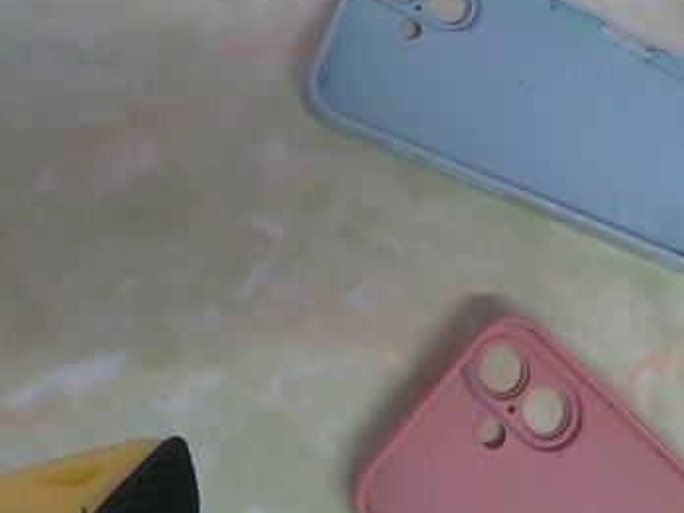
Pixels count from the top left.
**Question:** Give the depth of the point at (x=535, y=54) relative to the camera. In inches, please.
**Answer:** 10.0 inches

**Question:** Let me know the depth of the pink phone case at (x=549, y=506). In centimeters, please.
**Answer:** 22.4 centimeters

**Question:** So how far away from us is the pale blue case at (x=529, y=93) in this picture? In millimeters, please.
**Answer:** 251 millimeters

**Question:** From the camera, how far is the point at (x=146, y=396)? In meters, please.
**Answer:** 0.215 meters

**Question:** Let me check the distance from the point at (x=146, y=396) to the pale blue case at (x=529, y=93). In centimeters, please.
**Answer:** 15.0 centimeters

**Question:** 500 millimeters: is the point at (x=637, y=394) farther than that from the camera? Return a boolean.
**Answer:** false

